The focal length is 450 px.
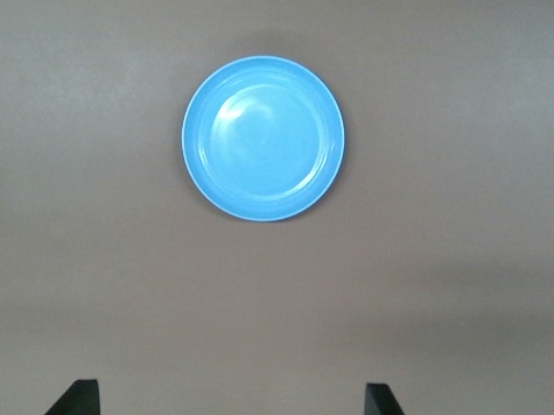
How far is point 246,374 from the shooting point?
619 mm

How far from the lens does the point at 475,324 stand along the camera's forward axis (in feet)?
1.957

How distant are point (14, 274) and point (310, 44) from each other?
506 mm

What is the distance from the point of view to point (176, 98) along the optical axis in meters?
0.580

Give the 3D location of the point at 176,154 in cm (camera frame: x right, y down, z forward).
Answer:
(-13.1, -6.9, 58.8)

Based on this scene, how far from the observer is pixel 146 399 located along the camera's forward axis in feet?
2.067

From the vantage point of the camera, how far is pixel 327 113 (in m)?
0.561

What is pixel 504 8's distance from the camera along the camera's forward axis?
0.553m

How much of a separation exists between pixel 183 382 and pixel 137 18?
49.2 cm

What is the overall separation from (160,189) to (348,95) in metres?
0.270

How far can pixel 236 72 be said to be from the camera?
55.9cm

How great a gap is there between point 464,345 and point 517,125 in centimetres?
29.3

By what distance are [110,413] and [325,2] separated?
0.630m

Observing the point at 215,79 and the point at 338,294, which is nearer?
the point at 215,79

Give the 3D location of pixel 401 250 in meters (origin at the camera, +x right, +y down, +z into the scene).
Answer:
(0.162, 0.056, 0.590)

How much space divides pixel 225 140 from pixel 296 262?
7.24 inches

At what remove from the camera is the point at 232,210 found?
0.575 m

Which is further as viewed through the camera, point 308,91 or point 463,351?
point 463,351

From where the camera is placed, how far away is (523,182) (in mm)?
575

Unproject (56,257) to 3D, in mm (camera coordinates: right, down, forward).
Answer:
(-304, 68, 611)

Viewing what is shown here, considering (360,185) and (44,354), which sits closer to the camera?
(360,185)
